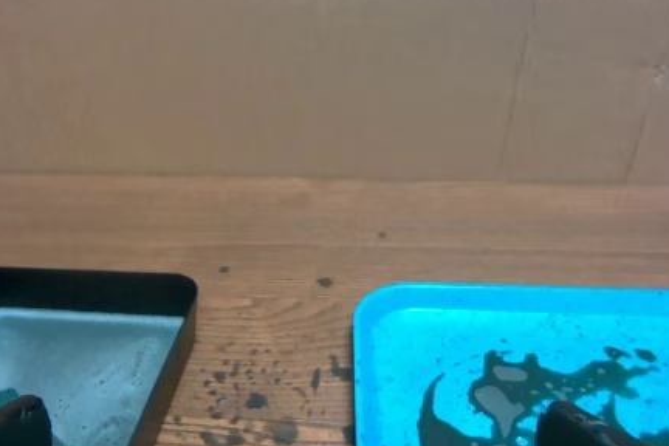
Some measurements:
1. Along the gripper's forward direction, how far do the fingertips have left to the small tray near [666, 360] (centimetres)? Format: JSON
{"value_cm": 19.2}
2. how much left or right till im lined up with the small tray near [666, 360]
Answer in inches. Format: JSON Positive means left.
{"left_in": -9.7}
